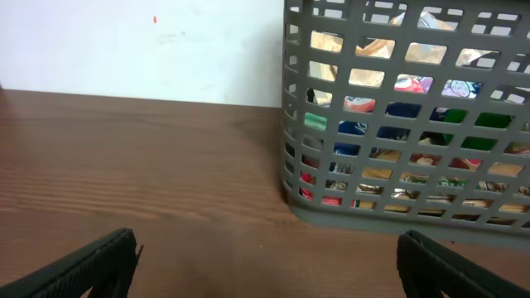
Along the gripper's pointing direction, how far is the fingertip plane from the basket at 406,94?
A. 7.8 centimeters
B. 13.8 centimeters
B
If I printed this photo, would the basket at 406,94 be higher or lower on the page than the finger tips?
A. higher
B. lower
A
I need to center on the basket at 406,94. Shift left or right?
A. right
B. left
A
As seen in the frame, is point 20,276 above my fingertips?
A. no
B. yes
A
